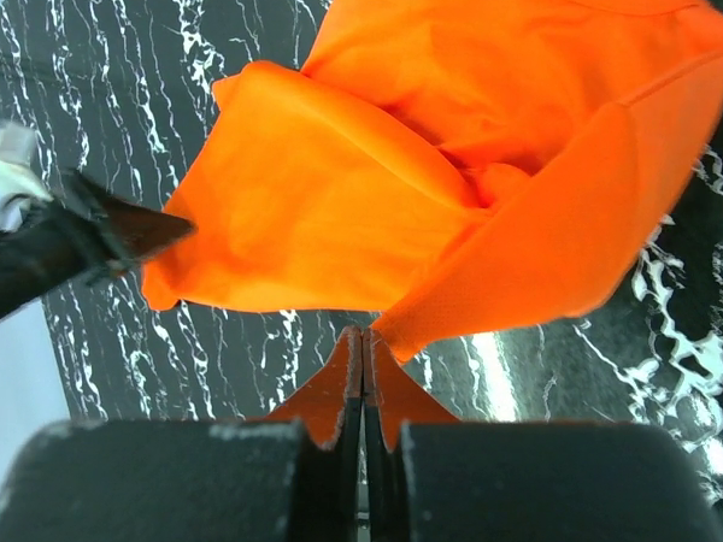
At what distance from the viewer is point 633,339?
0.289 meters

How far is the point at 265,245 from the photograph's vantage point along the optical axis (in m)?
0.422

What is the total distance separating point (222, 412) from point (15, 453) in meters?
0.453

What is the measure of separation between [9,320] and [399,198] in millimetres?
735

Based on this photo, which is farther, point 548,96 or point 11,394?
point 11,394

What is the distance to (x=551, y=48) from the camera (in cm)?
28.9

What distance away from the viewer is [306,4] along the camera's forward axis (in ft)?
1.296

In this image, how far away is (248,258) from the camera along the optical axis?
43.4cm

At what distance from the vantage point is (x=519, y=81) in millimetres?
300

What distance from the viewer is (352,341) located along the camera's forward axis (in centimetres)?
12.8

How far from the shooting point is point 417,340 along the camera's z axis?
163 millimetres

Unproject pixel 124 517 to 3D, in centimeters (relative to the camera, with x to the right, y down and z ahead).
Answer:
(-1.5, 1.6, 3.0)

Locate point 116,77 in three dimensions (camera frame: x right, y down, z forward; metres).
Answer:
(-0.293, -0.231, 0.564)

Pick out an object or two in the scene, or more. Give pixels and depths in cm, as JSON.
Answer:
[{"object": "shirt", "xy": [459, 163], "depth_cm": 32.3}]

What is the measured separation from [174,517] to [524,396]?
1.108ft

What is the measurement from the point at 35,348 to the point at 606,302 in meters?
0.854

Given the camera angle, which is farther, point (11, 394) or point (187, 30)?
point (11, 394)

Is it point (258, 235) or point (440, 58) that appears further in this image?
point (258, 235)
